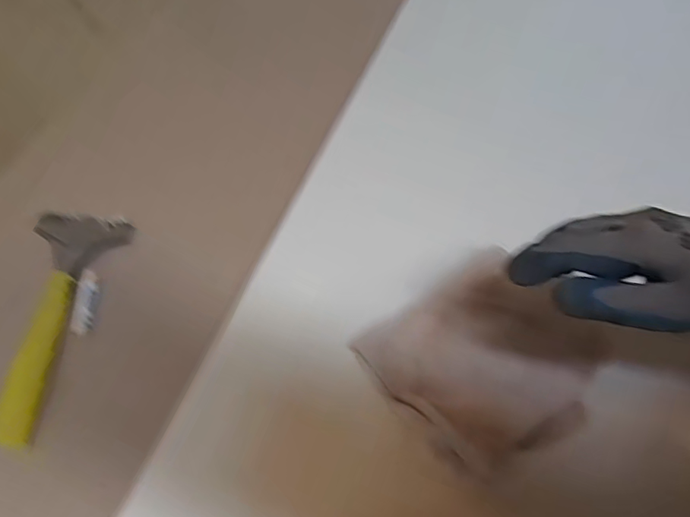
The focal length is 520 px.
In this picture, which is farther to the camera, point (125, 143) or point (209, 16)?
point (125, 143)

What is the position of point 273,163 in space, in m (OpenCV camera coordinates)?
(-0.303, -0.400, 2.183)

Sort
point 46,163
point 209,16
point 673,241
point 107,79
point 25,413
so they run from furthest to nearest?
point 46,163 > point 107,79 > point 209,16 > point 25,413 > point 673,241

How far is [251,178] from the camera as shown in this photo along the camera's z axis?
2.259 meters

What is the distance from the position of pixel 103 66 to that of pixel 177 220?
72.8 centimetres

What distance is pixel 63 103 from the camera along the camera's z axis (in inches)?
79.17

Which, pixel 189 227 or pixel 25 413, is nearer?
pixel 25 413

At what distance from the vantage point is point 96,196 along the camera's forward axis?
89.00 inches

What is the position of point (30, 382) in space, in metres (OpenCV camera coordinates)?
(-0.248, 0.097, 0.408)

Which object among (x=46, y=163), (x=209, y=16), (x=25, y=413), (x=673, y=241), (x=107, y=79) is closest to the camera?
(x=673, y=241)

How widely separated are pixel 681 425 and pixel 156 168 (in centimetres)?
217.1

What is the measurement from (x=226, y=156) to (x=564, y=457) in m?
1.991

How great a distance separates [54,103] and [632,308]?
2.228m

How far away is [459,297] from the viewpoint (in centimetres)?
45.2

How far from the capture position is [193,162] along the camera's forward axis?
220.8 centimetres

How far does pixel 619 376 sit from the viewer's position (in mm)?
433

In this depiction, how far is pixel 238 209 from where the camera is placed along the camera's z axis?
2353 mm

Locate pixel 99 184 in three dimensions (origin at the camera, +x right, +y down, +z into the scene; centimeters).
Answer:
(-106.0, -32.2, 223.7)

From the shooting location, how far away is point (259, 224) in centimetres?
242.6

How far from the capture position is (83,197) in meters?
2.256

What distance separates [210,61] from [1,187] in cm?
106.6

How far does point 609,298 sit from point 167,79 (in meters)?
1.952

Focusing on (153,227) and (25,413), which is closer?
(25,413)
